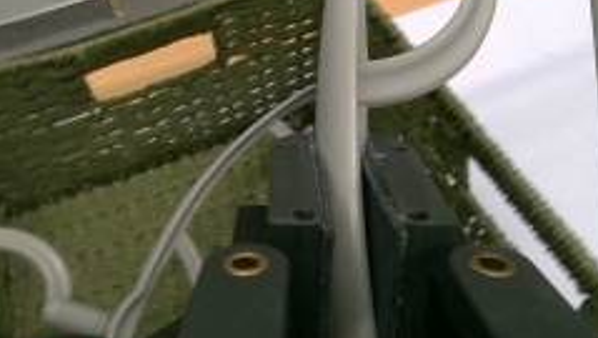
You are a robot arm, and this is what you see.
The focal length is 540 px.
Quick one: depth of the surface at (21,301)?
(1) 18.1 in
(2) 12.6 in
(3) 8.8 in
(2)

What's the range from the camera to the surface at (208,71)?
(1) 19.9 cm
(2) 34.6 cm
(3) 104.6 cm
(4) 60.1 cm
(2)

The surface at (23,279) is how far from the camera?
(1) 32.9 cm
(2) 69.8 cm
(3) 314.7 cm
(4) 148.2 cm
(1)

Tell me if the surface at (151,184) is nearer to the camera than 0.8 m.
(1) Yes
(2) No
(1)

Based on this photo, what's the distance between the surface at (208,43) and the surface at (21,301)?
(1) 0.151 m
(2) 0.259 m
(2)

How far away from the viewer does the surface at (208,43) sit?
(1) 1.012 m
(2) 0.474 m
(2)

